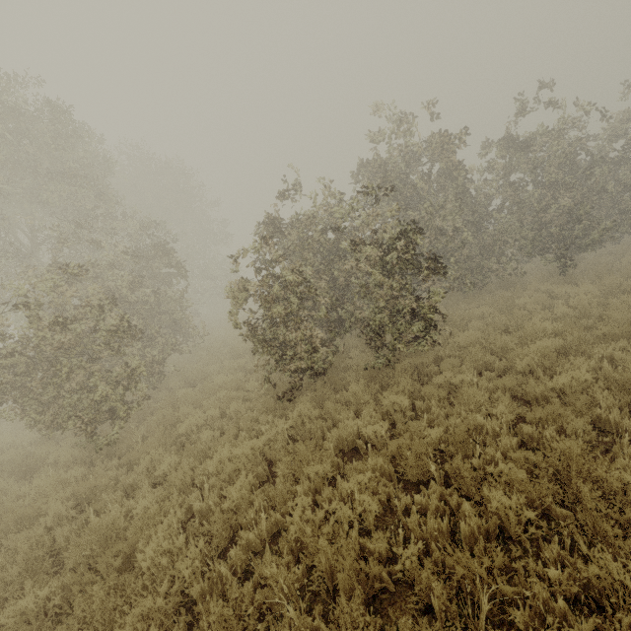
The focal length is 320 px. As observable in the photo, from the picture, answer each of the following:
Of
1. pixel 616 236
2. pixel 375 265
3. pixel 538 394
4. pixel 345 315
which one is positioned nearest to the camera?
pixel 538 394

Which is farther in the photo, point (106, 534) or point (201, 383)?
point (201, 383)

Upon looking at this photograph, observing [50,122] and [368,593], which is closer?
[368,593]

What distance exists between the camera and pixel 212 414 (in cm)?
794

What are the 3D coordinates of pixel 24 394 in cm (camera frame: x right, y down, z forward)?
(-734, 200, 795)

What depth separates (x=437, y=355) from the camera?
837cm

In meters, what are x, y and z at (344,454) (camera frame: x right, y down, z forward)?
(0.53, 2.52, 5.75)

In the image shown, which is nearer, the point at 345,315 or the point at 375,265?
the point at 375,265

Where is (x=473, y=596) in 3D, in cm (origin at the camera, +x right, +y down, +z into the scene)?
(155, 276, 310)

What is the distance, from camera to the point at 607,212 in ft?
46.3

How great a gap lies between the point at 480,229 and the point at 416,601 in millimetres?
12472

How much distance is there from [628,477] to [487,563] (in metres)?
1.94

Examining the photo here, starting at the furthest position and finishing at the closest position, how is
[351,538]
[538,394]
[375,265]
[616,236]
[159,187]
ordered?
1. [159,187]
2. [616,236]
3. [375,265]
4. [538,394]
5. [351,538]

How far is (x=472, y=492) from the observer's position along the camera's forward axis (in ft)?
13.7

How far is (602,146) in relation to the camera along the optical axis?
13.8 metres

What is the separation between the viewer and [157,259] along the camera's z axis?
13156 millimetres

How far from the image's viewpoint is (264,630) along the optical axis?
3.28m

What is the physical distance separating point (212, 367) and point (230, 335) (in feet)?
16.7

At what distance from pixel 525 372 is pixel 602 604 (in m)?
4.52

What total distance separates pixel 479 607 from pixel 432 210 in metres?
9.47

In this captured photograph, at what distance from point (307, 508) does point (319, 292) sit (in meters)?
5.83

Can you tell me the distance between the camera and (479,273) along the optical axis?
41.7ft

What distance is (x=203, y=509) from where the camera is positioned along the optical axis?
4992 millimetres
